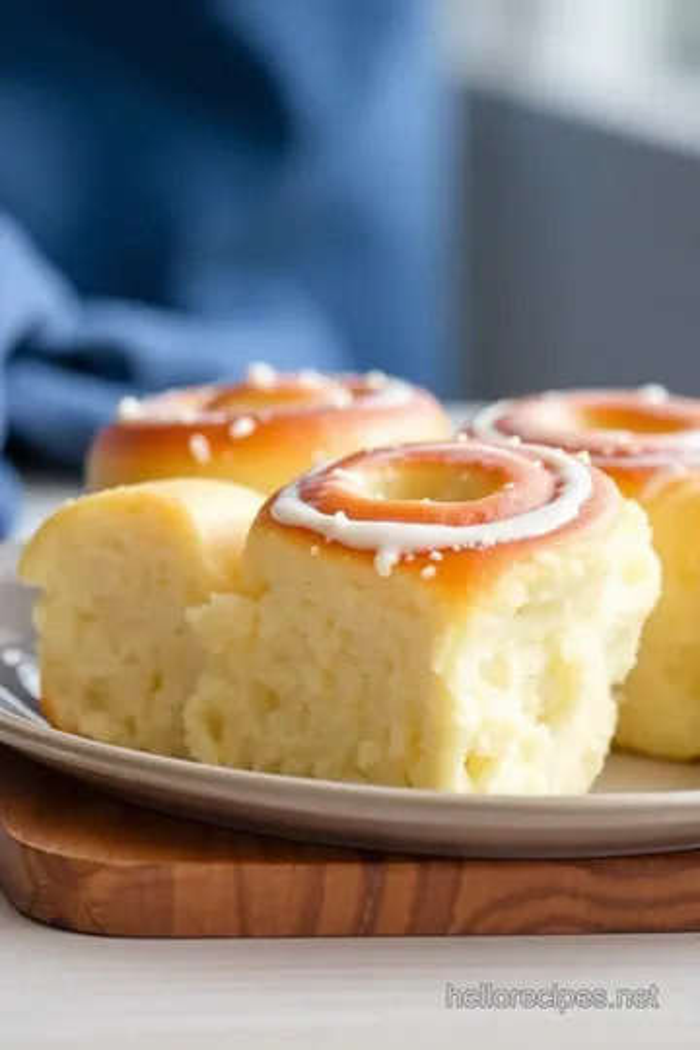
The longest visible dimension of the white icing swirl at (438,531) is 5.5 centimetres.
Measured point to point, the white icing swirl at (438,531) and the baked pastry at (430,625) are 1.8 centimetres apart.
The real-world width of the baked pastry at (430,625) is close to 8.4 centimetres.
